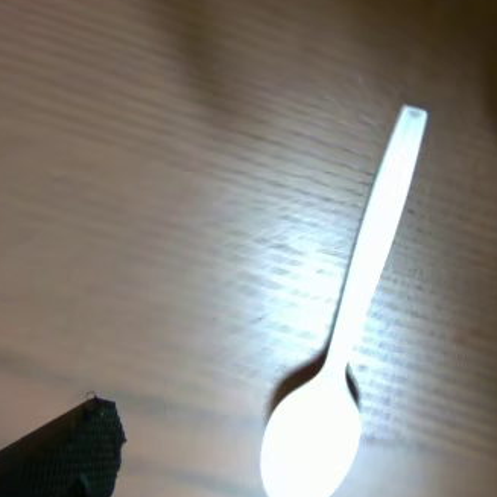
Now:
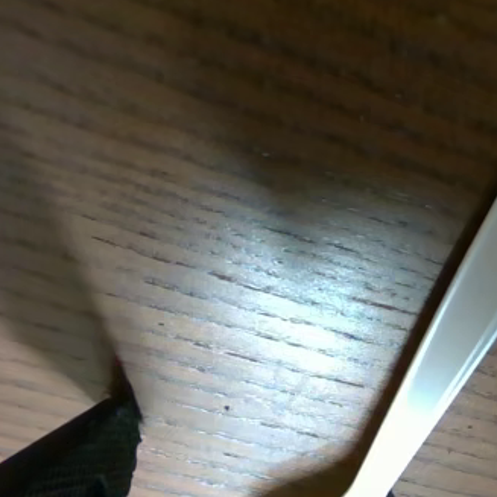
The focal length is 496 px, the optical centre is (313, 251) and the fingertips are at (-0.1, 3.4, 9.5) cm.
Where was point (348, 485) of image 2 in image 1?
[323, 363]
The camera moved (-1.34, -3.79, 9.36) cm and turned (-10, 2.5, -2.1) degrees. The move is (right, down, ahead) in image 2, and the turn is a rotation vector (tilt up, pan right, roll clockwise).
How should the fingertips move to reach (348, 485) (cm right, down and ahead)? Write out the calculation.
Same point in image 1: (323, 363)
Lens distortion: small
With the camera's turn undone = (323, 363) rotated by (10, -2.5, 2.1) degrees = (299, 275)
Parallax in y = 275 - 485 = -210 px
Pixels from centre = 275 - 251 = 24 px
Depth = (focal length * move down - pixels from centre * move ahead) / parallax = (496 * (-3.79) - 24 * 9.36) / (-210) = (-1879.84 - 224.64) / (-210) = -2104.48 / (-210) = 10.0 cm
Right of the camera = (x - centre x) * depth / focal length = (348 - 313) * 10.0 / 496 = 0.7 cm
Down from the camera = (y - centre y) * depth / focal length = (485 - 251) * 10.0 / 496 = 4.7 cm
Offset = (right, down, depth) - fingertips = (0.7, 4.7, 10.0) - (-0.1, 3.4, 9.5) = (0.8, 1.3, 0.5) cm
Between the fingers? maybe
